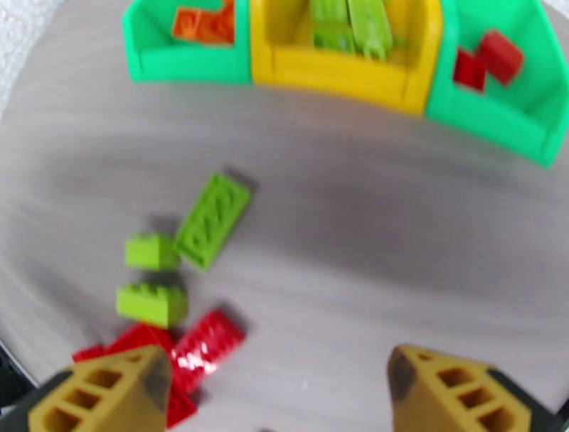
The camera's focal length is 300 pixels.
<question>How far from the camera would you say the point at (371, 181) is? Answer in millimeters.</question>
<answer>The z-distance from the camera to the point at (371, 181) is 200 mm.</answer>
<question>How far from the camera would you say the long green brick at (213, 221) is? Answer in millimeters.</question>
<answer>The z-distance from the camera to the long green brick at (213, 221) is 208 mm.</answer>
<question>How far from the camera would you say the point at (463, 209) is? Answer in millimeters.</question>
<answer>The z-distance from the camera to the point at (463, 209) is 185 mm.</answer>
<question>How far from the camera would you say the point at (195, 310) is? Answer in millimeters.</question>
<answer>The z-distance from the camera to the point at (195, 310) is 211 mm.</answer>
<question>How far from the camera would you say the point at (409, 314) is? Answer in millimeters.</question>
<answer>The z-distance from the camera to the point at (409, 314) is 184 mm.</answer>
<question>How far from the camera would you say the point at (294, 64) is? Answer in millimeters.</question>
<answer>The z-distance from the camera to the point at (294, 64) is 176 mm.</answer>
